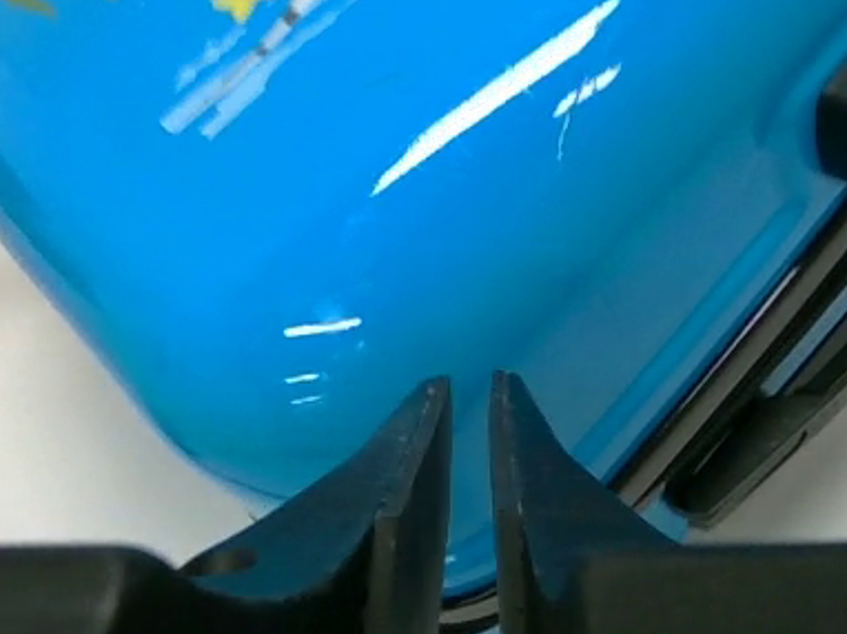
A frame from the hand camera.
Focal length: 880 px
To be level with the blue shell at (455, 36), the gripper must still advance 3.6 in.
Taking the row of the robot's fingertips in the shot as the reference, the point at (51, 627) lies below it.
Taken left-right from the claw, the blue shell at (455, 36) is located 0.2 in to the left.
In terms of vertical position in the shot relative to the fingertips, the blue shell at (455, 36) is further up.
